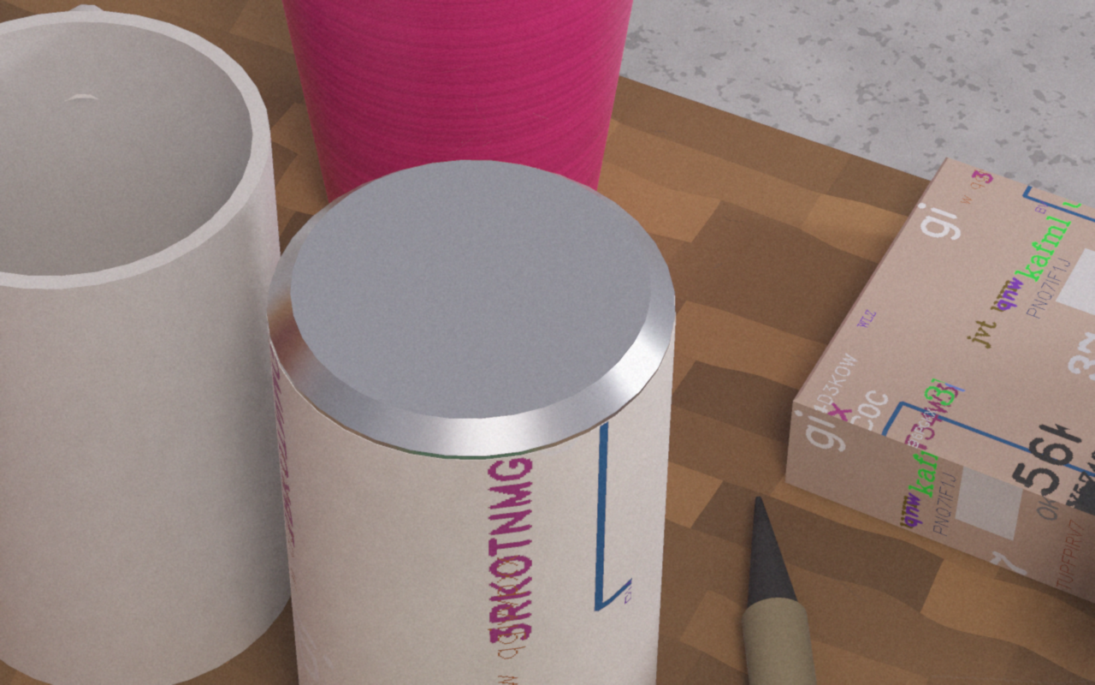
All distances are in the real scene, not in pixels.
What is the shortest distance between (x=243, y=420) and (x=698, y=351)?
131mm

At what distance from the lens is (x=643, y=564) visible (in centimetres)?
51.2

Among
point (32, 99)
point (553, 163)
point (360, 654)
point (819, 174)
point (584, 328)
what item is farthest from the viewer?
point (819, 174)

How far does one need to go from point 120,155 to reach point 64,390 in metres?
0.067

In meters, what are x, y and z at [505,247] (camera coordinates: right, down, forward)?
(-0.007, -0.016, 0.491)

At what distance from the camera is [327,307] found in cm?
48.1

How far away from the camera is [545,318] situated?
18.89 inches

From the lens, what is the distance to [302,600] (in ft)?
1.710

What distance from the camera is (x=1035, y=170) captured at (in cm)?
180.5

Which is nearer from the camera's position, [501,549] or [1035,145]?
[501,549]

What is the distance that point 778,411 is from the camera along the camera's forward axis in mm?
630

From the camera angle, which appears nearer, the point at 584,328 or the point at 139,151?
the point at 584,328

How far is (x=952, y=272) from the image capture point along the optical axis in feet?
2.039

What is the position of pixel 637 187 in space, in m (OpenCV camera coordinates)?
(0.020, -0.035, 0.676)

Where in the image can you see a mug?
(134,354)

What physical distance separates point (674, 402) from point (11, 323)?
173 millimetres

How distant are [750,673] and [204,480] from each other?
0.365ft

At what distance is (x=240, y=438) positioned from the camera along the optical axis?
1.794 ft
